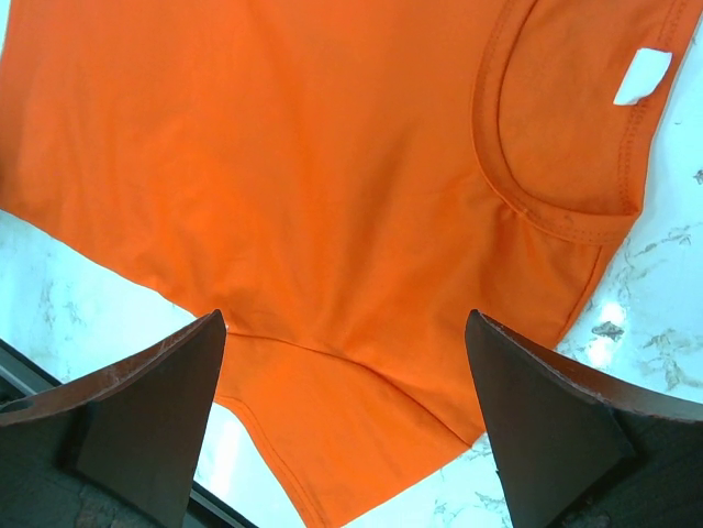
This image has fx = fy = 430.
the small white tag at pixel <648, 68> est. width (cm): 1.4
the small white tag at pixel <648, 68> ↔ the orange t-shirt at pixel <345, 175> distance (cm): 16.2
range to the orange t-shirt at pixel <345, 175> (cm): 27.0
